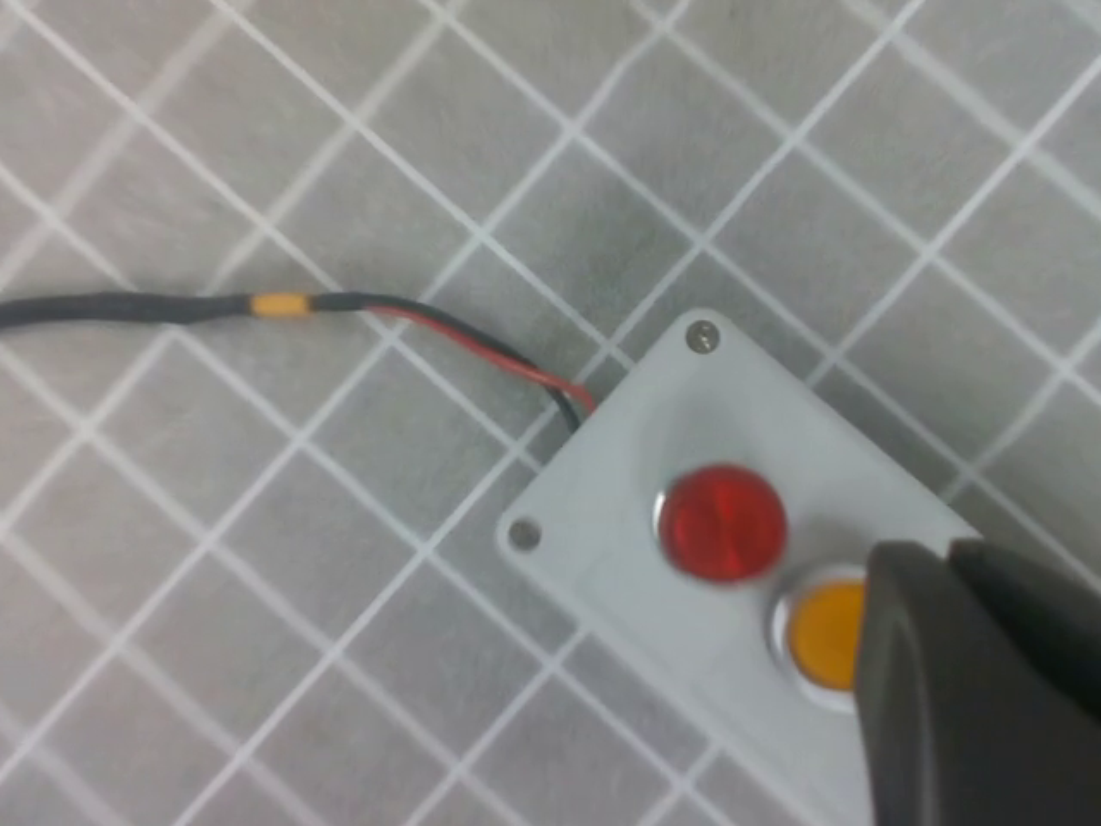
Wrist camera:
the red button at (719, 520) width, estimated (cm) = 2.6
